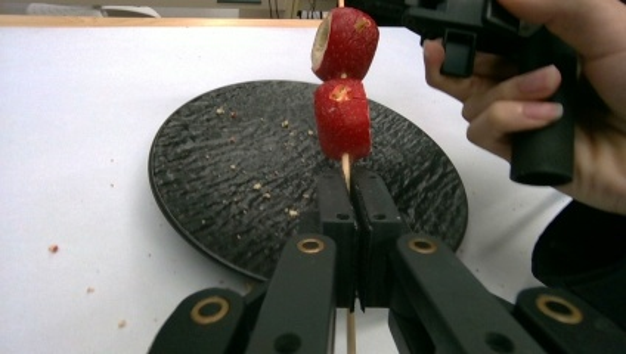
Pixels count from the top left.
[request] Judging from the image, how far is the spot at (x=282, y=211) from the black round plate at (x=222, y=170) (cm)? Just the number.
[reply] 4.9
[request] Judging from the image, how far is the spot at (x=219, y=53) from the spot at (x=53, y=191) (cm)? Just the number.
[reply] 23.4
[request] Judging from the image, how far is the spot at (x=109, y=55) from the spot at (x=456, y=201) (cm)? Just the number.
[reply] 33.9
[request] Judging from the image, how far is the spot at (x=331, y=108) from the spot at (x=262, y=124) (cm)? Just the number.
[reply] 15.6
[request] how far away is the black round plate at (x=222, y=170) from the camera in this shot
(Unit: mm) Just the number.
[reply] 204
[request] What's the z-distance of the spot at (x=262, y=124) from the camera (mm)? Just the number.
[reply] 251
